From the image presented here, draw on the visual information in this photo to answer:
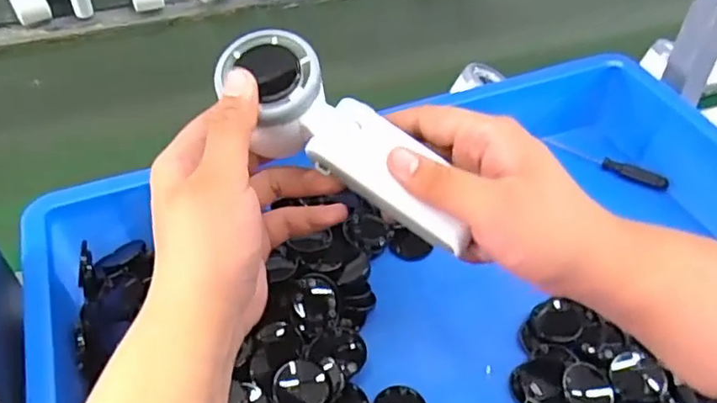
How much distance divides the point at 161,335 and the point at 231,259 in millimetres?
48

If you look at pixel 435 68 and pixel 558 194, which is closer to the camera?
pixel 558 194

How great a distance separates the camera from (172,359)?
0.910ft

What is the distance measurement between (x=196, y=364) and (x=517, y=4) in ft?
2.96

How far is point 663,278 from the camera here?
0.32 meters

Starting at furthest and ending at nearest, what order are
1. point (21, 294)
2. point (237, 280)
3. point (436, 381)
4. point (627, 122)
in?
point (627, 122)
point (436, 381)
point (21, 294)
point (237, 280)

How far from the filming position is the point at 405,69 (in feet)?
3.31

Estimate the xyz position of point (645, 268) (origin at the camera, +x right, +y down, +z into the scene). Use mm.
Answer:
(146, 34, 316)

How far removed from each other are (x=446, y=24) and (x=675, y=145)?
20.10 inches

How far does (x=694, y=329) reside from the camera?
0.31 m

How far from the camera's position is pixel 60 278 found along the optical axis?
1.553 ft

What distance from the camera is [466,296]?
508mm

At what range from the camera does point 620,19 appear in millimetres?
986

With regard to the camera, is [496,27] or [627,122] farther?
[496,27]

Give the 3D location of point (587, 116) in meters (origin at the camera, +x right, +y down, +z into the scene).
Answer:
(0.233, -0.086, 0.630)

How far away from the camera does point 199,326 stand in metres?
0.29

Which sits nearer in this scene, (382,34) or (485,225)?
(485,225)

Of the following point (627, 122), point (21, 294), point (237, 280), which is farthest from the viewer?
point (627, 122)

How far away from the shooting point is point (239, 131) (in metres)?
0.31

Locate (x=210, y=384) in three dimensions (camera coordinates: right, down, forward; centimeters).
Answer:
(-6.8, 8.5, 28.3)

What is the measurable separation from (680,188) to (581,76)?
145 mm

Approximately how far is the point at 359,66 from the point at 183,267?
0.73 metres

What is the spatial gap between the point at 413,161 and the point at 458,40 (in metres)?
0.74
